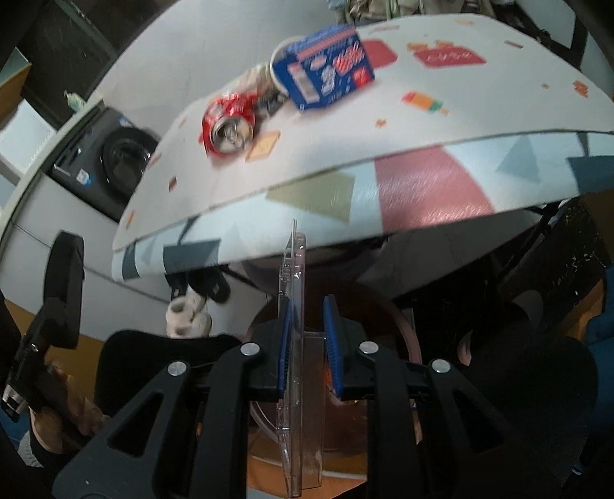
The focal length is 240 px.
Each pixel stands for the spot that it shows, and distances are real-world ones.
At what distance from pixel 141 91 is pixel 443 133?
4.799ft

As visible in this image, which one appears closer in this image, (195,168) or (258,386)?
(258,386)

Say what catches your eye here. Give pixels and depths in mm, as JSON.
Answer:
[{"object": "round brownish waste bin", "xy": [406, 325], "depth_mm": 252}]

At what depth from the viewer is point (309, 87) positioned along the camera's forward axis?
21.7 centimetres

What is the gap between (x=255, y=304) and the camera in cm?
78.2

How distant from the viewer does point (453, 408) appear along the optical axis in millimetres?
46

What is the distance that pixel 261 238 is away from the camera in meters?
0.20

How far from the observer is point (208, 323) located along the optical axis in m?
0.83

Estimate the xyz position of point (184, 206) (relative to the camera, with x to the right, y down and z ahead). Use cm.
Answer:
(-16.9, -5.4, 29.0)

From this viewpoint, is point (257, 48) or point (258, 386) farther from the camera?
point (257, 48)

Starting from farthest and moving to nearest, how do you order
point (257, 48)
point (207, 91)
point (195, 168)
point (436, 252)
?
point (207, 91)
point (257, 48)
point (436, 252)
point (195, 168)

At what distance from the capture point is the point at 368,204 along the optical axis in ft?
0.55

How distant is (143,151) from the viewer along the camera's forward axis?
1.01 m

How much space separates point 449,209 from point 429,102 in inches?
4.75

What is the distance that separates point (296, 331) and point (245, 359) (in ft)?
0.14

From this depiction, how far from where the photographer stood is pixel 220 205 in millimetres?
246

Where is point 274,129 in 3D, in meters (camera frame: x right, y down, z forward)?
(-0.040, -0.143, 0.265)

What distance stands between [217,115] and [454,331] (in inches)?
26.19
